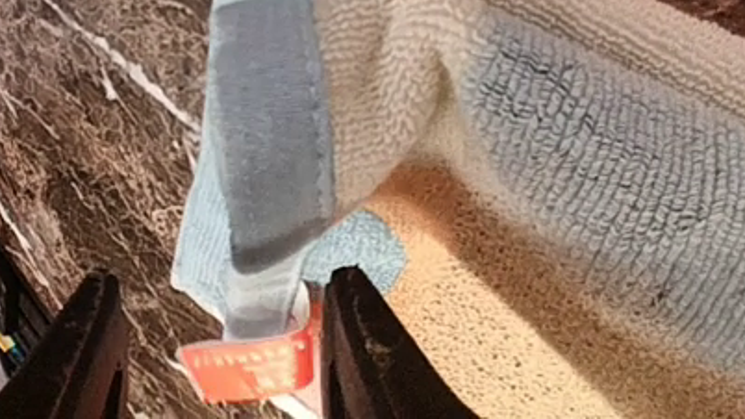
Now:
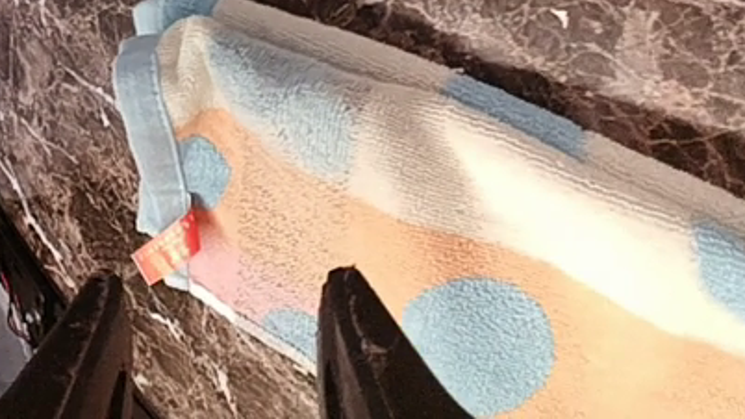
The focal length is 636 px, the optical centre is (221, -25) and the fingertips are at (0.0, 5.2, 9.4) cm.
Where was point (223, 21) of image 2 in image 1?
out of view
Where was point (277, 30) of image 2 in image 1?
[595, 20]
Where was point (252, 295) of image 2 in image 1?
out of view
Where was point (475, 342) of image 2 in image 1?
out of view
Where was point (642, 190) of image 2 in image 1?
out of view
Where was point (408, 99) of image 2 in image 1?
out of view
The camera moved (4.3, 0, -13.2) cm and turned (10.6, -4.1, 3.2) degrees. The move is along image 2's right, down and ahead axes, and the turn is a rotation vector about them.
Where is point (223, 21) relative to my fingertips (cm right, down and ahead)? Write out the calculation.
Same point in image 1: out of view, so can't triangulate
Depth: about 22.1 cm
Right of the camera = (x - centre x) * depth / focal length = (223 - 221) * 22.1 / 636 = 0.1 cm
Down from the camera = (y - centre y) * depth / focal length = (21 - (-25)) * 22.1 / 636 = 1.6 cm
Offset = (right, down, depth) - fingertips = (0.1, 1.6, 22.1) - (0.0, 5.2, 9.4) = (0.1, -3.6, 12.7) cm
Would closing now pinch that exact spot? no
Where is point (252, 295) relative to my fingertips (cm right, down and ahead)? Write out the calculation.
Same point in image 1: out of view, so can't triangulate
Depth: about 22.2 cm
Right of the camera: about 1.2 cm
Down from the camera: about 12.2 cm
Offset = (right, down, depth) - fingertips = (1.2, 12.2, 22.2) - (0.0, 5.2, 9.4) = (1.2, 7.0, 12.8) cm
Would closing now pinch that exact spot? no
